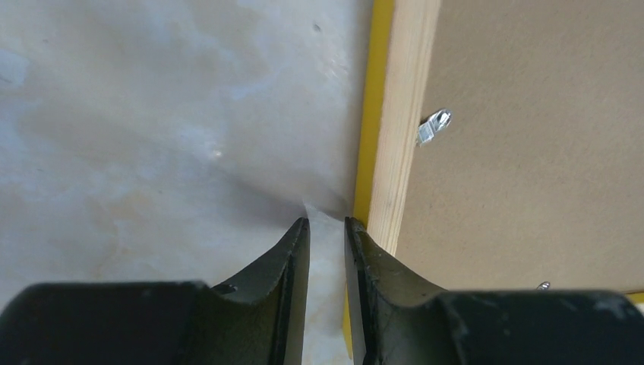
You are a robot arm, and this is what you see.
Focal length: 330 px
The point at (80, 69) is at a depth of 10.6 cm.
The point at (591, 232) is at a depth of 18.6 cm.
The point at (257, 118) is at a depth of 12.5 cm.
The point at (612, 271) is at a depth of 20.8 cm.
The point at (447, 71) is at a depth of 12.7 cm.
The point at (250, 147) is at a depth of 13.0 cm.
